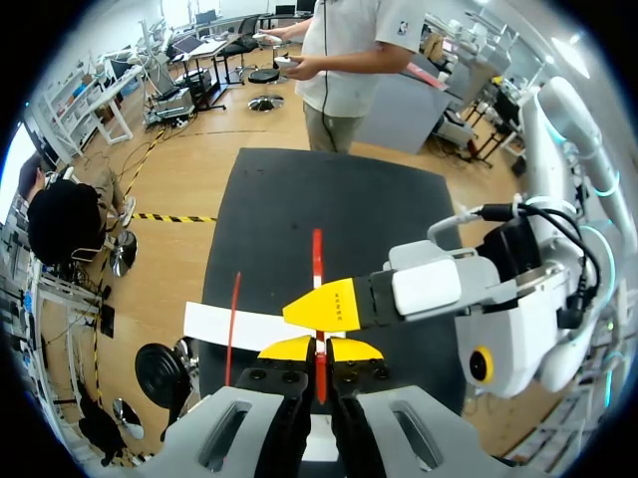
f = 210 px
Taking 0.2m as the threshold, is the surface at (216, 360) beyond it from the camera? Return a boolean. true
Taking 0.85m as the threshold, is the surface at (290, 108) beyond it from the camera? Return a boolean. true
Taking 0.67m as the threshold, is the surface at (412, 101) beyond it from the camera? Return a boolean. true
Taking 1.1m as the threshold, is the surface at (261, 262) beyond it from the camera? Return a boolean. false
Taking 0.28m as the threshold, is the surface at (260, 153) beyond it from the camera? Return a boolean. true
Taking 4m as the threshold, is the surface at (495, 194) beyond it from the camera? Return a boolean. false
